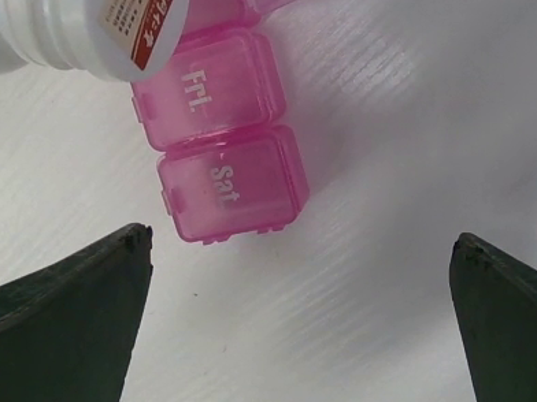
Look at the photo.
Left of the end effector or right of it, where's the box at (221, 142)?
Answer:
The answer is left.
How much distance separates the camera from the box at (221, 142)? (Unit: inches)
Answer:
It's roughly 5.9 in from the lens.
